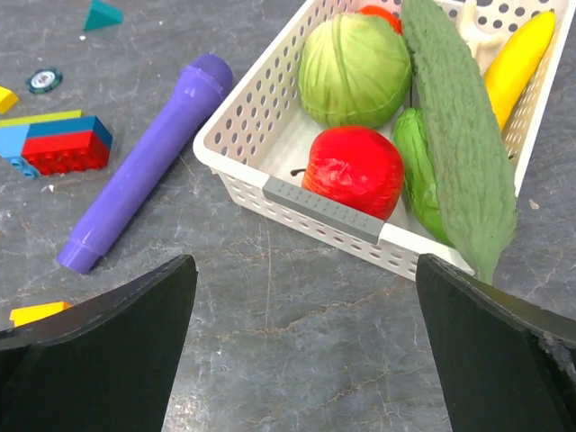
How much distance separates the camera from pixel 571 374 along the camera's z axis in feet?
0.194

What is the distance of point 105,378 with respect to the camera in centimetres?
8.5

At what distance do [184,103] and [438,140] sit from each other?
0.228 meters

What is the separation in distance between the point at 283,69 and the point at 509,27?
0.733ft

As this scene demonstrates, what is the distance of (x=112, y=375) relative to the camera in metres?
0.088

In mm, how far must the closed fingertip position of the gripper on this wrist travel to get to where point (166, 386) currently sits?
63

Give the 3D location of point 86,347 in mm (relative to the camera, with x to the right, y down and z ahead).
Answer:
(-40, 26, 79)

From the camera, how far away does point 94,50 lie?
0.476 m

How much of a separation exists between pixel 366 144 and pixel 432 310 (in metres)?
0.159

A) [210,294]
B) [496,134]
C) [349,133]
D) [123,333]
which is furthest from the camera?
[210,294]

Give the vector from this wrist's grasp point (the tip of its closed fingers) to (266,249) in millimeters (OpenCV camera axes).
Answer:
(-24, 10, 171)

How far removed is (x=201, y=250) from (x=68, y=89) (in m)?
0.271

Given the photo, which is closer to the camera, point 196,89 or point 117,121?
point 196,89

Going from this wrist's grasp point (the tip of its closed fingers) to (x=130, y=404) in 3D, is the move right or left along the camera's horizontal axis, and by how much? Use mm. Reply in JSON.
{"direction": "left", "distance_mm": 45}

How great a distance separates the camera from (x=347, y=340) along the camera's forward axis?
0.909ft

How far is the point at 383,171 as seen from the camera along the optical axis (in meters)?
0.258

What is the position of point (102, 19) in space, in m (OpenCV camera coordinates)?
(-0.231, -0.245, 0.496)

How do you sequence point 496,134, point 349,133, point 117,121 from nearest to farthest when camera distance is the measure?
point 496,134, point 349,133, point 117,121

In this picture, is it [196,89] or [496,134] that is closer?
[496,134]

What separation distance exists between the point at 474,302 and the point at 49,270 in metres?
0.346

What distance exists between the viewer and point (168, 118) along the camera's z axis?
0.356 meters

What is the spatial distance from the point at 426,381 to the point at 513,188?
0.141 m

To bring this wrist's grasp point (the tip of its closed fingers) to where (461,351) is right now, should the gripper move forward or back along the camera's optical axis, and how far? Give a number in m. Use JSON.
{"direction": "back", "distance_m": 0.046}

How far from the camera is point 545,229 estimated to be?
299 millimetres

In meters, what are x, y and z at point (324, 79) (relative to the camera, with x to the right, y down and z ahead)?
(0.029, -0.108, 0.308)

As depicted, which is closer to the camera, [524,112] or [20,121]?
[524,112]

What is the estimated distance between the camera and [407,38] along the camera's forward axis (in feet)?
1.131
